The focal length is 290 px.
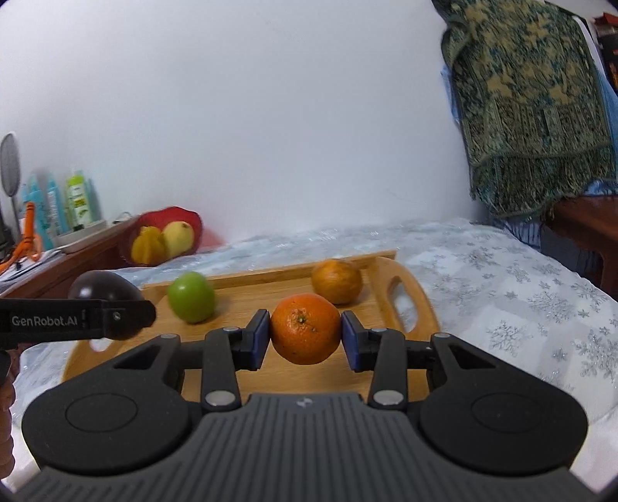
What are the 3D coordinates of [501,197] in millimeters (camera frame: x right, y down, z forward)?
(430, -107, 523)

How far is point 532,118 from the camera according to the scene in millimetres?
507

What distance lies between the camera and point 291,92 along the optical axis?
0.653 meters

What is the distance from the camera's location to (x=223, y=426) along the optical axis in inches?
1.84

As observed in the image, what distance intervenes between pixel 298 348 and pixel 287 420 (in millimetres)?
76

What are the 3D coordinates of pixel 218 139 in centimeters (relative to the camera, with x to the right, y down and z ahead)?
(-23.4, -28.2, 70.1)

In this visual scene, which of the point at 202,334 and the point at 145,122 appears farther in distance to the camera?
the point at 145,122

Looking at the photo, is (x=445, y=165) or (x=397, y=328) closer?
(x=397, y=328)

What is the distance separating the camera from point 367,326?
25.9 cm

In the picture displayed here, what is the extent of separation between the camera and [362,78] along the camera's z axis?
0.629 metres

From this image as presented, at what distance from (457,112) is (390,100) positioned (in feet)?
0.591

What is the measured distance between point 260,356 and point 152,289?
365mm

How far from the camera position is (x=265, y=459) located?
3.9 cm

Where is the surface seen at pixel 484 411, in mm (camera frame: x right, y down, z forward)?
(39, 36, 46)

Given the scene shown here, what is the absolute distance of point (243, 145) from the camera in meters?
0.703

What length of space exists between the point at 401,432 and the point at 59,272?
2.085ft

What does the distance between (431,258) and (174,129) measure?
71.7 centimetres

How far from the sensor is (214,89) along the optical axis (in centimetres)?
65.9

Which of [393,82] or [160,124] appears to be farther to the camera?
[160,124]

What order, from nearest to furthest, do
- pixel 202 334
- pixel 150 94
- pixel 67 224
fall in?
1. pixel 202 334
2. pixel 67 224
3. pixel 150 94

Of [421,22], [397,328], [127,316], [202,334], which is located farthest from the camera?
[421,22]

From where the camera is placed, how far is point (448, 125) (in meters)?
0.644

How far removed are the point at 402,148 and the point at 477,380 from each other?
2.331 feet
